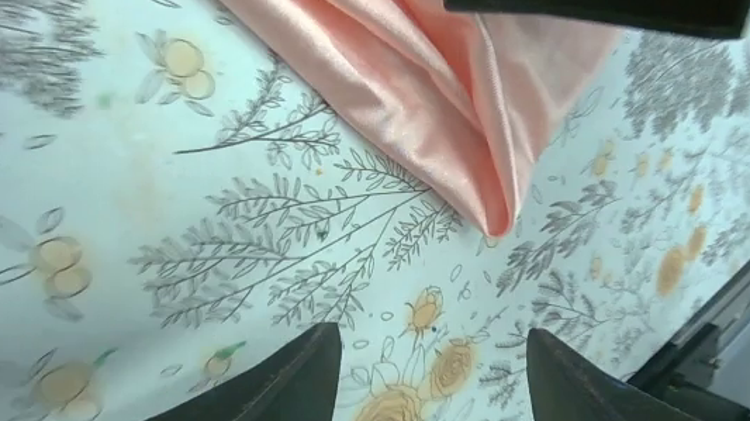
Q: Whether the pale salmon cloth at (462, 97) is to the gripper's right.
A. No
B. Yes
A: B.
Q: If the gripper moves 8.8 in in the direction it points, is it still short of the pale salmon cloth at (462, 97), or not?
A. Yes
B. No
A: B.
